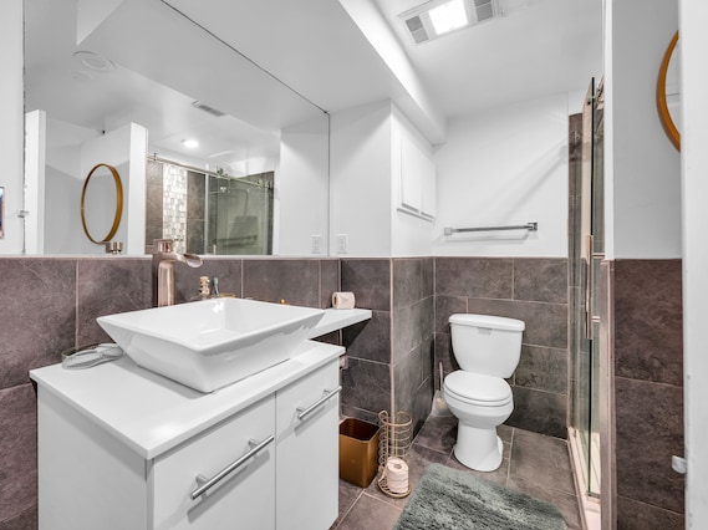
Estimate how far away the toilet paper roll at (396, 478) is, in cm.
164.7
